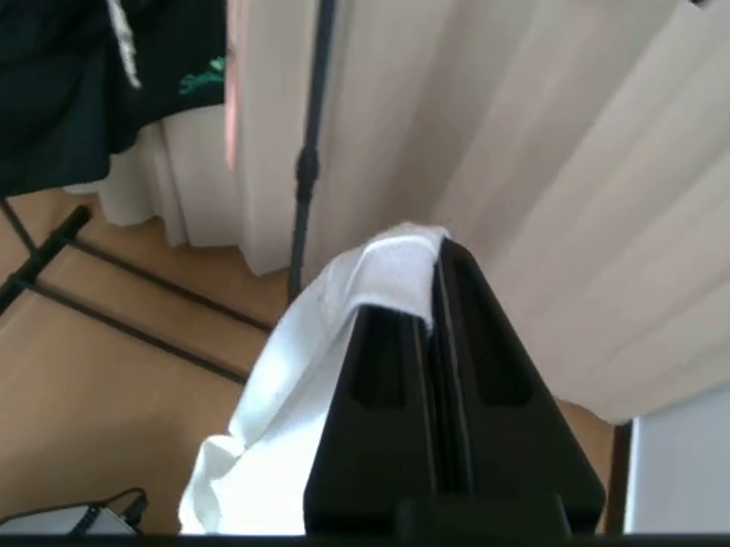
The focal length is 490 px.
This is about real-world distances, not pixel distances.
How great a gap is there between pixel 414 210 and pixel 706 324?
648 mm

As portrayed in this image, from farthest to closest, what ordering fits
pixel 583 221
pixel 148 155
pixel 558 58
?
1. pixel 148 155
2. pixel 583 221
3. pixel 558 58

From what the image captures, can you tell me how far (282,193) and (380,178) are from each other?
265 millimetres

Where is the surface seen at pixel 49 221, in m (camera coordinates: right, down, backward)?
(-0.939, -0.157, -1.495)

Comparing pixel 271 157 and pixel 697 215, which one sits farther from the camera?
pixel 271 157

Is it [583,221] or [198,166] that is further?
[198,166]

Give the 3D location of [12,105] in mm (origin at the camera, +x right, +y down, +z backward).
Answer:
(-481, -230, -686)

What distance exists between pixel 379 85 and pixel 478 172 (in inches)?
9.49

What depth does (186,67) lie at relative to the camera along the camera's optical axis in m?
0.838

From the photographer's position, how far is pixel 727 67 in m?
0.615

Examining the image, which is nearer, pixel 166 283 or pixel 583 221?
pixel 583 221

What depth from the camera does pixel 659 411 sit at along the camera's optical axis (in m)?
1.297

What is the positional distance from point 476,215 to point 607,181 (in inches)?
10.99

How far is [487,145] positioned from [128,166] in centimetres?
94.6

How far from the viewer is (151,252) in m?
1.505

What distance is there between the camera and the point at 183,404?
4.273 feet

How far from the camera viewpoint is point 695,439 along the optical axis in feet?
3.748

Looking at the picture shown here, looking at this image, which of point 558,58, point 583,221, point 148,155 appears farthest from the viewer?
point 148,155

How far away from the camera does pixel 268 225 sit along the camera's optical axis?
129.9 centimetres

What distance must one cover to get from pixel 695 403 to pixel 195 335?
1322 millimetres

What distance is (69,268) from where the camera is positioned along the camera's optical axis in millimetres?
1440

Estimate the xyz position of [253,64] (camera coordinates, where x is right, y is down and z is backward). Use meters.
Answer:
(-0.200, -0.376, -0.890)

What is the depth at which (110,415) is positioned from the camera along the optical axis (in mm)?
1261
